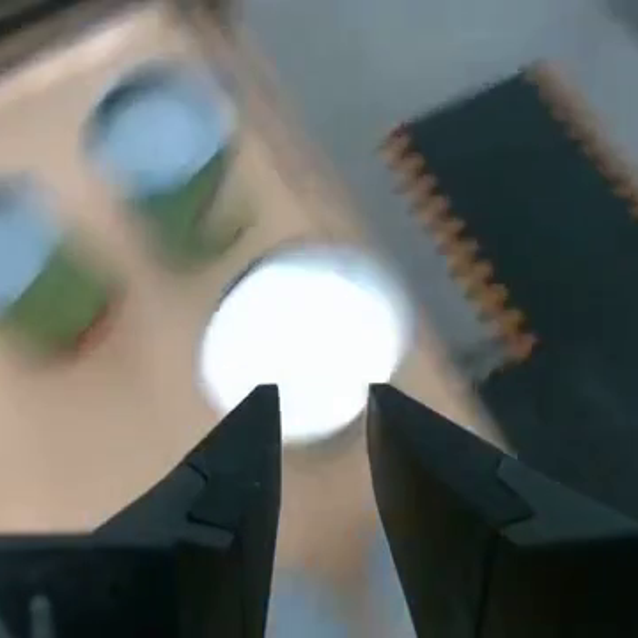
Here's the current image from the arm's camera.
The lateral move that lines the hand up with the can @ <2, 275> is 125 mm to the left.
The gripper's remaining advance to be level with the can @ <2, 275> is 135 mm.
